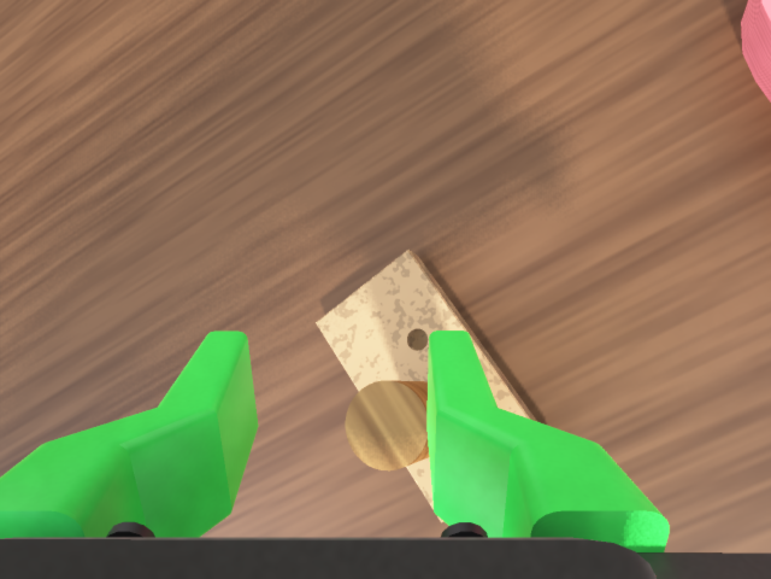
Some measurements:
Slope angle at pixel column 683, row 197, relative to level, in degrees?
0 deg.

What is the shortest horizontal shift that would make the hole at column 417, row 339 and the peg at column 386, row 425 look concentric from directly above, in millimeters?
24mm.

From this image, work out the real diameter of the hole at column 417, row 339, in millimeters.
7mm.

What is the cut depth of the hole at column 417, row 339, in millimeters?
4mm.

